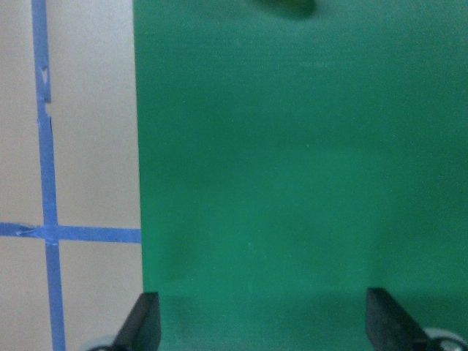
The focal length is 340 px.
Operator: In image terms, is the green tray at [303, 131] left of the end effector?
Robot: nope
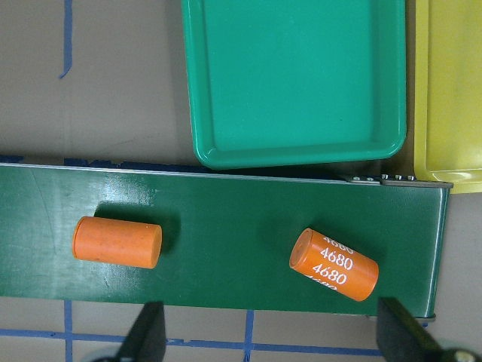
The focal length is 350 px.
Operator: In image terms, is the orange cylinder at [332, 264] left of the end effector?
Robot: nope
